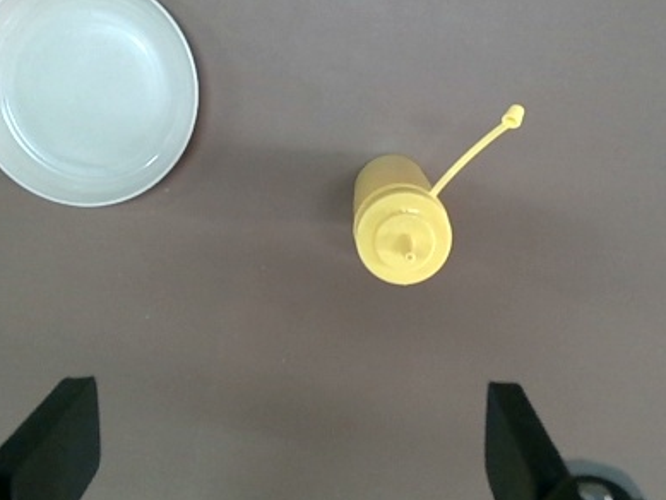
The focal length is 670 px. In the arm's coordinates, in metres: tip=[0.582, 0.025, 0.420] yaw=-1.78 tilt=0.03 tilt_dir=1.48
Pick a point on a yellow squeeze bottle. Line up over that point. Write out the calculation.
Yellow squeeze bottle: at (401, 220)
Going straight down, the gripper lands at: (338, 167)
Error right in the picture ≈ 0.043 m
Error up in the picture ≈ -0.010 m
Picture right, in the arm's axes = (cos(yaw), sin(yaw)) = (cos(-1.78), sin(-1.78)) = (-0.208, -0.978)
Picture up, in the arm's axes = (-sin(yaw), cos(yaw)) = (0.978, -0.208)
Move = error right × picture right + error up × picture up = 0.043 × (-0.208, -0.978) + (-0.010) × (0.978, -0.208) = (-0.019, -0.040) m
New position = tip + move = (0.582, 0.025) + (-0.019, -0.040) = (0.563, -0.015) m
Length of the move = √((-0.019)² + (-0.040)²) = 0.044 m
Lined up before the move (within 0.02 m)? 0.044 ≥ 0.02, so no
